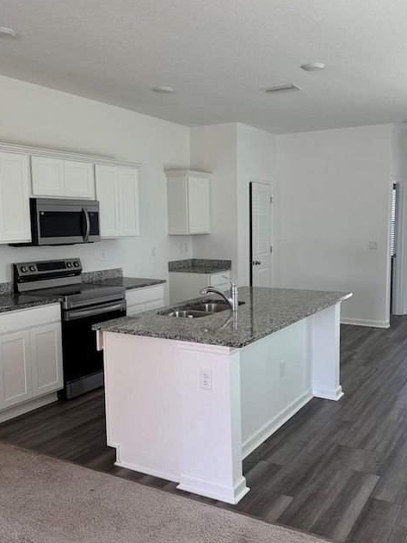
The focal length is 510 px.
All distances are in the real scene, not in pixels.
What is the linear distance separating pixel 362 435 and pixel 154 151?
13.5 feet

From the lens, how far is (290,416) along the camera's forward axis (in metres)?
3.93

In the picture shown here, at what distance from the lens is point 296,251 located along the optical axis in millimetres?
7604

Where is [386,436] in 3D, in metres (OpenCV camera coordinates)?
(1.31, 1.18, 3.56)

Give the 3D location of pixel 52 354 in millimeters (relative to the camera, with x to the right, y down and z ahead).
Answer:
(-1245, 684, 4243)

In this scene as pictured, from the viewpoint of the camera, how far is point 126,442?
3.20 meters

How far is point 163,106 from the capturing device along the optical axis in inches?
217

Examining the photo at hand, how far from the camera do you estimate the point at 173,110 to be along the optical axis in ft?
18.8

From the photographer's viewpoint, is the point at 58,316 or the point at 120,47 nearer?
the point at 120,47

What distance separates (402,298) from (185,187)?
12.9 feet

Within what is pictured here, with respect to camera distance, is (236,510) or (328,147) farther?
(328,147)

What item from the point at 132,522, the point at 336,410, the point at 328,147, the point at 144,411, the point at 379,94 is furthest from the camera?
the point at 328,147

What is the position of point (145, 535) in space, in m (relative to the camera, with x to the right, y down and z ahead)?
(-0.28, 1.29, 2.49)

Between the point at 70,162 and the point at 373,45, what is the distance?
2.74 metres

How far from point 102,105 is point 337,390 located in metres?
3.73

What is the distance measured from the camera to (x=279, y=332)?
3739mm

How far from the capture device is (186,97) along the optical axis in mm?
5097

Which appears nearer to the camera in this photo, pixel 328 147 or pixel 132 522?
pixel 132 522

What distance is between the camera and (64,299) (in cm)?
425

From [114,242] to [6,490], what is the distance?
311 cm

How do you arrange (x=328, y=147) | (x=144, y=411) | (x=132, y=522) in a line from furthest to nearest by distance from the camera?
(x=328, y=147) > (x=144, y=411) > (x=132, y=522)

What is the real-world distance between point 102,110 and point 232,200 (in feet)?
6.58

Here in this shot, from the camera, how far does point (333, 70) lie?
13.7 feet
